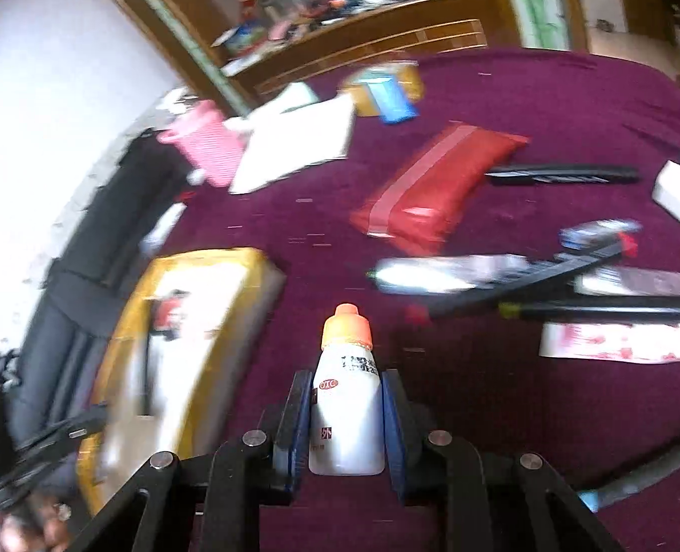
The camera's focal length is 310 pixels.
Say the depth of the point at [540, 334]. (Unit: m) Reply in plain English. Seen from the camera, the point at [540, 334] lies at a depth of 0.153 m.
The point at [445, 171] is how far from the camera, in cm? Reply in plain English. The point at [445, 171] lies at roughly 23.3 cm from the camera.
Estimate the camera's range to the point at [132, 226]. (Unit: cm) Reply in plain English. From the lens, the point at [132, 226] is about 108.6 cm away.
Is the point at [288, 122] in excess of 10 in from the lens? yes
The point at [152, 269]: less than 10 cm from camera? no
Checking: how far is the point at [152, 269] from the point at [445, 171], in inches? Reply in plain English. The straight-line distance between the point at [152, 269] and the point at [445, 171] is 13.3 in.
